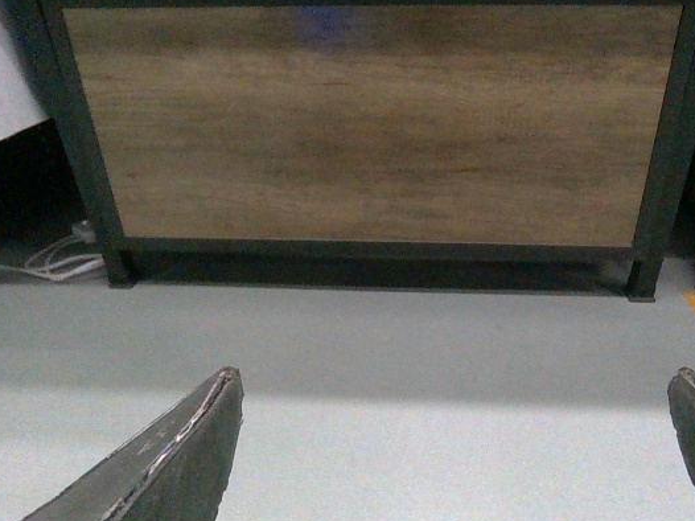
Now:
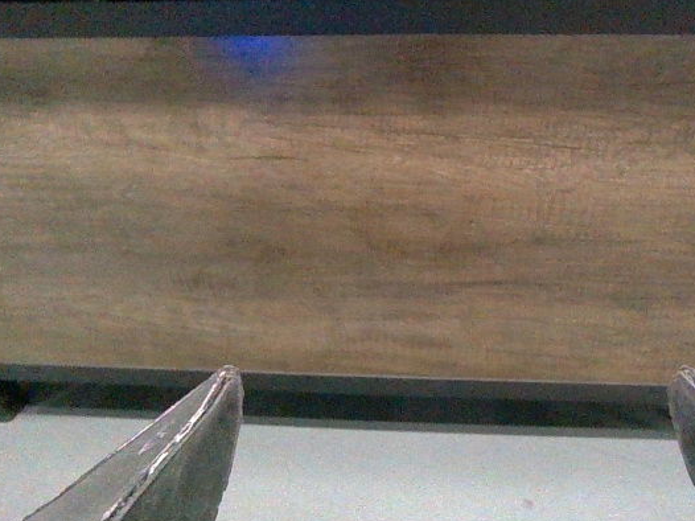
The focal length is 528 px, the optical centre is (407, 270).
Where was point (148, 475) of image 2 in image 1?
on the gripper
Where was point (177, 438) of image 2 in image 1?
on the gripper
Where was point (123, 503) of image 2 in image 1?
on the gripper
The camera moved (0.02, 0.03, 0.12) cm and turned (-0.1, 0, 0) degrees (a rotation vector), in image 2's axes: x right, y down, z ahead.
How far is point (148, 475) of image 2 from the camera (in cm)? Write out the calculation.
Same point in image 1: it moves with the camera, so can't triangulate
Depth ~ 7.1 cm
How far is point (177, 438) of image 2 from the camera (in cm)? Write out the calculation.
Same point in image 1: it moves with the camera, so can't triangulate
Depth ~ 7.8 cm
